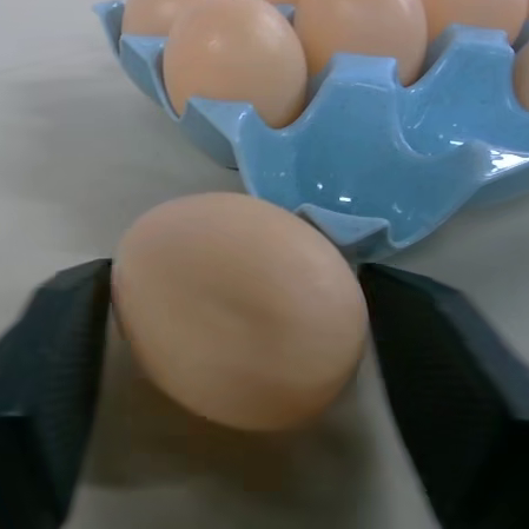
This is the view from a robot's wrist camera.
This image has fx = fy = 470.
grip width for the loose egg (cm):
5
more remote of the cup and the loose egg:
cup
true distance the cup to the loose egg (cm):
6
